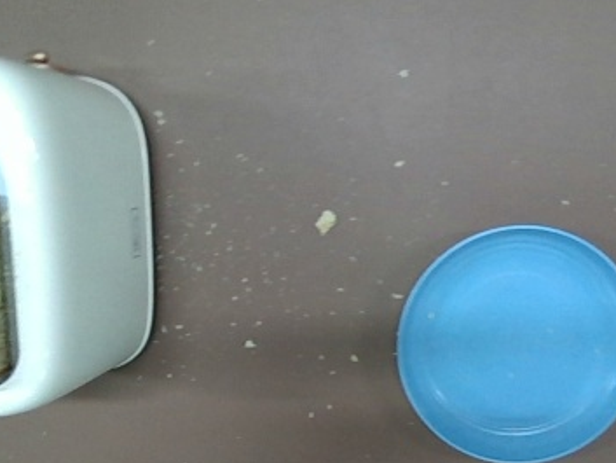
Query: What's the depth to the toaster seen at x=79, y=228? I need it in mm. Roughly is fine.
Result: roughly 456 millimetres
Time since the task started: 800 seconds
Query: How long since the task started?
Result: 800 seconds
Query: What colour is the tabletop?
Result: Greyish brown
Query: Give the depth of point x=288, y=128 relative to the camera. I need it in mm. Roughly is fine.
Result: roughly 562 millimetres
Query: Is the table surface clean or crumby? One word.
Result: Crumby
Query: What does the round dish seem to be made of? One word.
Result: Plastic
